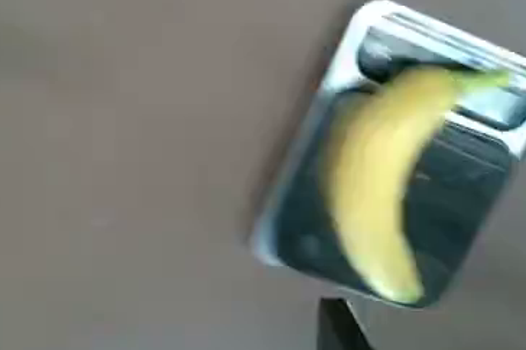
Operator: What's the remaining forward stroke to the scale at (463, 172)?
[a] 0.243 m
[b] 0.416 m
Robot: [a]
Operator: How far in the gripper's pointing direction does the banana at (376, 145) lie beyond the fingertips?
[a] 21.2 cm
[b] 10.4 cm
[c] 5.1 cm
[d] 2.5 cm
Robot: [a]
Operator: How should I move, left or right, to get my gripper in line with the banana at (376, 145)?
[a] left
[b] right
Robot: [b]
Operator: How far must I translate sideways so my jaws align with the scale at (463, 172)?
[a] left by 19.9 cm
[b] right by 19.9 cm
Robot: [b]
